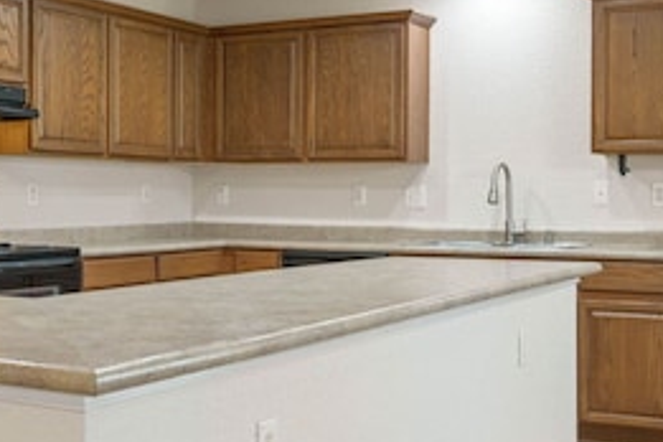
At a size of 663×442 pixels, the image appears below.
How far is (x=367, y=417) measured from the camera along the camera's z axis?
2.40 m

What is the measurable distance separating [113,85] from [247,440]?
400 cm

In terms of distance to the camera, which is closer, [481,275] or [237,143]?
[481,275]

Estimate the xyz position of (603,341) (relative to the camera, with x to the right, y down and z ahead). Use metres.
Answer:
(1.18, 0.53, 5.15)

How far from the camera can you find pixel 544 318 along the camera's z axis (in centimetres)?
366

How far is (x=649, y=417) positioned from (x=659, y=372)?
21 cm

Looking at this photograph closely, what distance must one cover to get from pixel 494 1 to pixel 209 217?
2118 mm

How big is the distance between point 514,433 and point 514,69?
2.94 m

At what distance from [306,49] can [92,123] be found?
1327 millimetres

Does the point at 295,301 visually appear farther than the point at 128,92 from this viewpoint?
No

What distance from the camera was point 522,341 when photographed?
344 centimetres

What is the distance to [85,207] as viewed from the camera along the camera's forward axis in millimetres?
5900

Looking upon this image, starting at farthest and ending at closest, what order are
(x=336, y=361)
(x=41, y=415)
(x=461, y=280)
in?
(x=461, y=280)
(x=336, y=361)
(x=41, y=415)

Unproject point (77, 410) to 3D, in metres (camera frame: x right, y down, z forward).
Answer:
(-0.35, 0.26, 1.49)

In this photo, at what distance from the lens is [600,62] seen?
17.9 ft

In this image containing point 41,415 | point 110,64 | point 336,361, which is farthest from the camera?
point 110,64

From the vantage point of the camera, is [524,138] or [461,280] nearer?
[461,280]

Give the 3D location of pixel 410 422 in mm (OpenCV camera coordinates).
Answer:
(176, 465, 2634)

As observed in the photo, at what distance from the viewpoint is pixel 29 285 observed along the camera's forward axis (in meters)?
4.48

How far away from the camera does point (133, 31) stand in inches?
229

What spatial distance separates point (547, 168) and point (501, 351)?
109 inches

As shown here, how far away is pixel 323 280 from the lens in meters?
2.83

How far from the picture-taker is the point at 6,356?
4.98 ft
